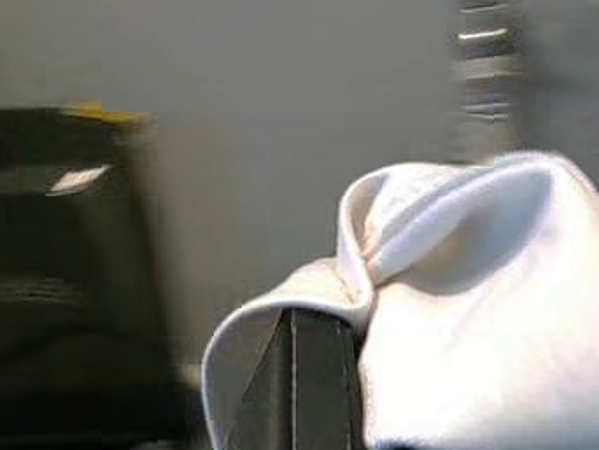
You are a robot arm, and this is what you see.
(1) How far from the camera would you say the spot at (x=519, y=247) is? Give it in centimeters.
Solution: Approximately 8.6 cm
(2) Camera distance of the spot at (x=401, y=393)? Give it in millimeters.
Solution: Approximately 75 mm
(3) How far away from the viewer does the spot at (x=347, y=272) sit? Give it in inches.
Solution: Approximately 3.8 in
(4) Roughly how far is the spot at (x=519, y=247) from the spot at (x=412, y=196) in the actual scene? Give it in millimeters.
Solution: Approximately 18 mm
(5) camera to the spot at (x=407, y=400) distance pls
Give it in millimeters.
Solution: Approximately 74 mm
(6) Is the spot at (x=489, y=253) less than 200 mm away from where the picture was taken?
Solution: Yes
